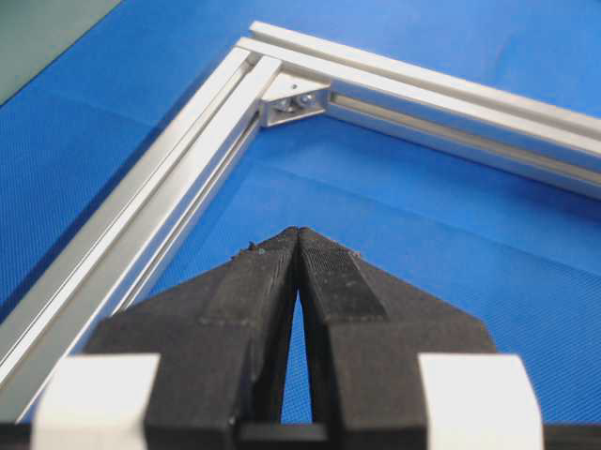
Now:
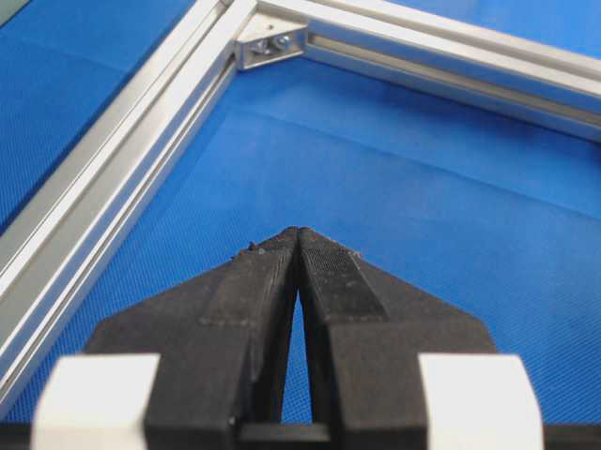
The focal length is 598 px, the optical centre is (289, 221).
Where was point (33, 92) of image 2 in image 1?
[64, 143]
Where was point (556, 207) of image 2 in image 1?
[571, 267]
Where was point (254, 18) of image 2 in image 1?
[278, 77]
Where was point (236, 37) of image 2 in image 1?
[260, 96]
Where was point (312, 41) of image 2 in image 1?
[334, 100]
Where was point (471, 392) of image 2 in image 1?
on the gripper
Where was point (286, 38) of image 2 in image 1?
[309, 97]
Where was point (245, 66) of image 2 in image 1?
[268, 123]
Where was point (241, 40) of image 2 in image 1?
[265, 99]
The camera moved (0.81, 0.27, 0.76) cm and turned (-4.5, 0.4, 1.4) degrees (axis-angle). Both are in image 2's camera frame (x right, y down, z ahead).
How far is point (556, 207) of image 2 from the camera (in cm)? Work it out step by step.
Same point in image 1: (571, 267)
Lens distortion: small
Without the rotation = (571, 267) rotated by (4.5, -0.4, -1.4) degrees = (566, 213)
Shift in x = 566 − 556 = 10 px
Pixels from centre = 566 − 289 = 277 px
Depth = (focal length × move right − pixels from centre × move ahead) / shift = (598 × 0.81 − 277 × 0.76) / 10 = (484.38 − 210.52) / 10 = 273.86 / 10 = 27.4 cm
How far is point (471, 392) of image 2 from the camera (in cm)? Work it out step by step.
Same point in image 1: it moves with the camera, so can't triangulate
Depth ≈ 6.3 cm
